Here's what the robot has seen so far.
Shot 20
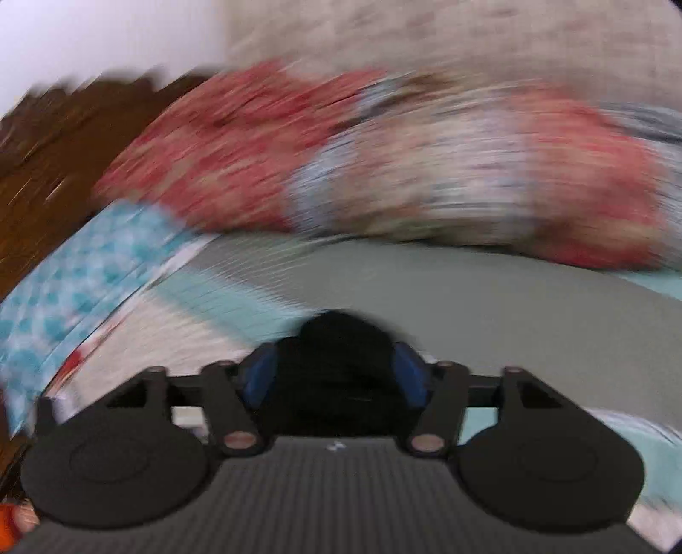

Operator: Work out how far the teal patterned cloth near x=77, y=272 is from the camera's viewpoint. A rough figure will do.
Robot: 55 cm
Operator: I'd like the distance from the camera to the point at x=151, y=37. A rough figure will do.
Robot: 78 cm
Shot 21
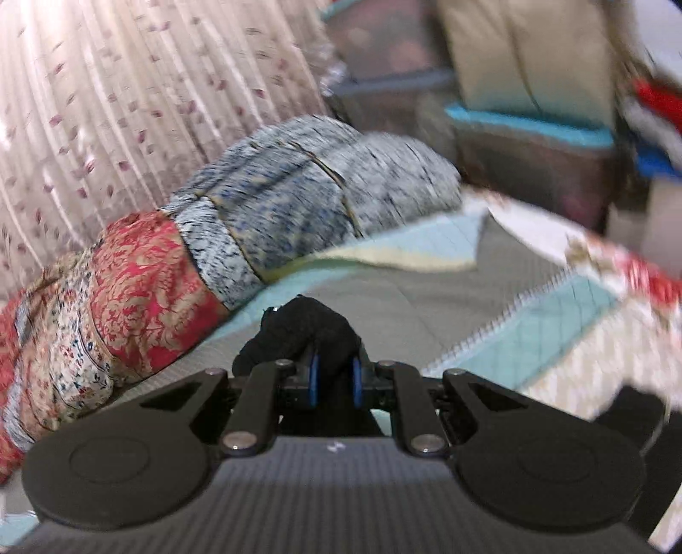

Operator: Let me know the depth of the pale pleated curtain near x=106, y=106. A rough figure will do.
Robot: 78 cm
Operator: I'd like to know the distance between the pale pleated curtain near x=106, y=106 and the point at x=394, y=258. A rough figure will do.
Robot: 109 cm
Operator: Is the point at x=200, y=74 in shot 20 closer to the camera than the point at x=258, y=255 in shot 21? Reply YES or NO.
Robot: NO
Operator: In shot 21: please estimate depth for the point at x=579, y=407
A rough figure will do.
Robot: 22 cm
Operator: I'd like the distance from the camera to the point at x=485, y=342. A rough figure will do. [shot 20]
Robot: 36 cm
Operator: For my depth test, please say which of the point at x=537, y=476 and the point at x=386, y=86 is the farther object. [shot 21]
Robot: the point at x=386, y=86
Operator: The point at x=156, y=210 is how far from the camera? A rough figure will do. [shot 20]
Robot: 70 cm
